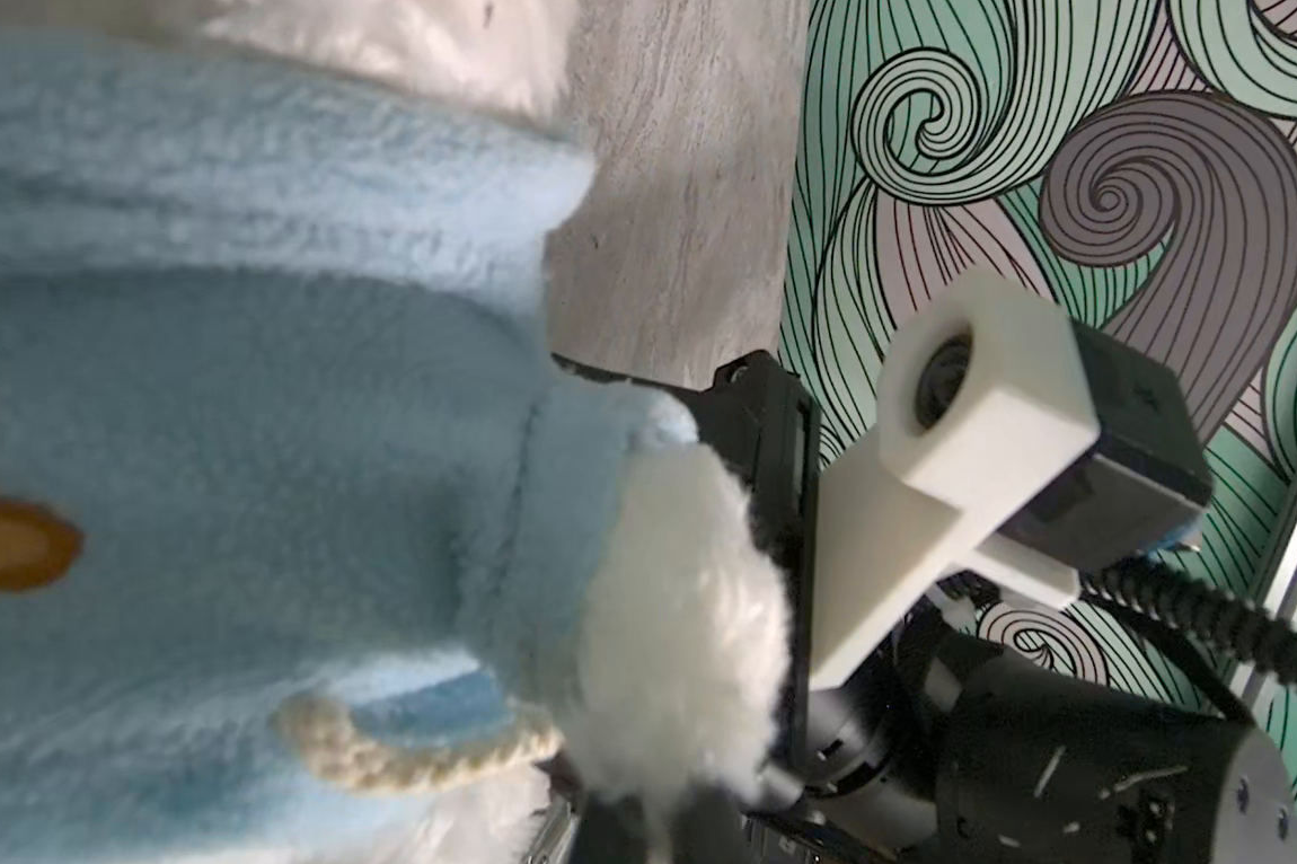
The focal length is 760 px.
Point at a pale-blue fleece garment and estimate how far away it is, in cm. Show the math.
Location: (213, 261)
Opposite edges: (136, 47), (136, 857)
Size in the image = 857 - 47 = 810 px
True size ≈ 8.2 cm
Distance = focal length × true size / size in the image = 760 × 8.2 / 810 = 7.7 cm
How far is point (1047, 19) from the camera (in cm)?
56.3
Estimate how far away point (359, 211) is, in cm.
8.5
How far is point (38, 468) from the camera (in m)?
0.078
